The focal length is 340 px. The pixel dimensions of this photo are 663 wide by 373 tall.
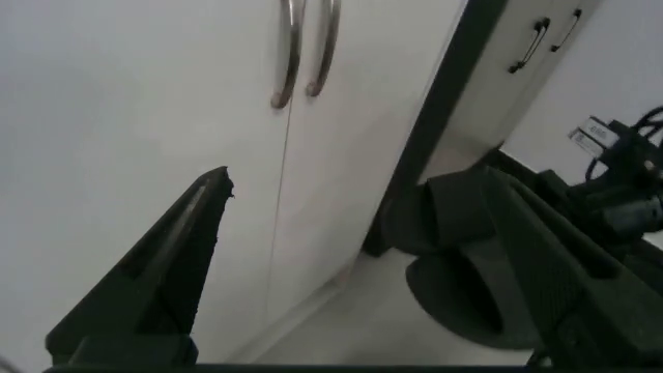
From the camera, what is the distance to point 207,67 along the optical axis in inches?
7.26

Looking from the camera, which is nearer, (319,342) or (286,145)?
(286,145)

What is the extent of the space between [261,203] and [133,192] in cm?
11.0

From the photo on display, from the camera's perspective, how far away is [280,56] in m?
0.220

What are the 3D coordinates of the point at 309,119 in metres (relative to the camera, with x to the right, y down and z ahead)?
(-0.015, -0.059, 0.275)

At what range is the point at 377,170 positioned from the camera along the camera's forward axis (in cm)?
42.8

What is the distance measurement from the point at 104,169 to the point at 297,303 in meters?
0.336

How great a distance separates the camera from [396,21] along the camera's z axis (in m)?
0.309

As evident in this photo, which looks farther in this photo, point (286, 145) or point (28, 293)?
point (286, 145)

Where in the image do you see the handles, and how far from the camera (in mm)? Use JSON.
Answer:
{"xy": [296, 52], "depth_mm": 220}

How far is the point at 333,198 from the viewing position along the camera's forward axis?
0.373 metres

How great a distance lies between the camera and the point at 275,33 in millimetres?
209

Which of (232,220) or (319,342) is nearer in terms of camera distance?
(232,220)

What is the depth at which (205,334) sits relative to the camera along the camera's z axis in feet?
1.024

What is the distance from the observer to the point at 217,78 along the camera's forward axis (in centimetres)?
19.2

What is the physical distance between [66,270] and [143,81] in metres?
0.108

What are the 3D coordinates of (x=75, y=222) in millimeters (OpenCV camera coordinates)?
(-126, 15, 166)

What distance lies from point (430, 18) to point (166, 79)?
11.94 inches
